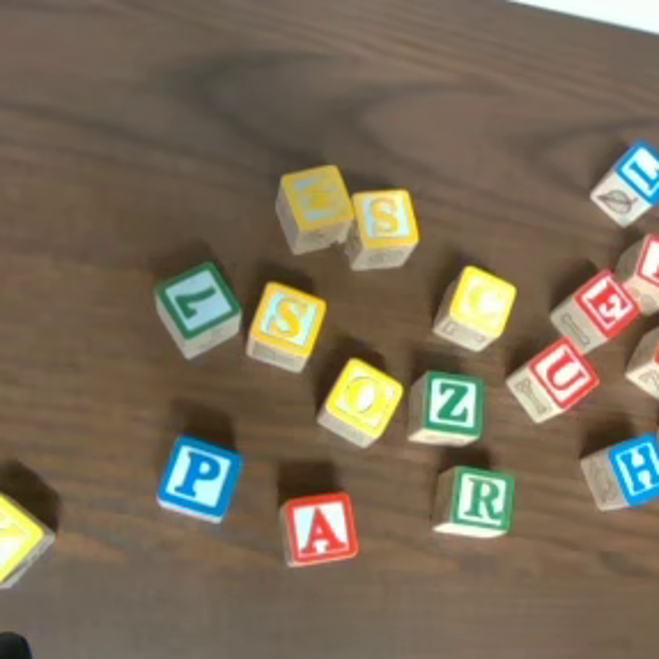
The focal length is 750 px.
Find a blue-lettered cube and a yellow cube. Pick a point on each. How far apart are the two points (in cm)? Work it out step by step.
Blue-lettered cube: pixel (205, 467), depth ≈ 32.9 cm
Yellow cube: pixel (290, 311), depth ≈ 35.4 cm
Gap in the image plane ≈ 8.0 cm
Depth gap = 35.4 - 32.9 = 2.5 cm
Total distance = √(gap in the image plane² + depth gap²) = √(8.0² + 2.5²) = 8.4 cm
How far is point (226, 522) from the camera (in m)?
0.355
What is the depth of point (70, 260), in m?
0.363
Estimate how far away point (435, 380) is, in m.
0.365
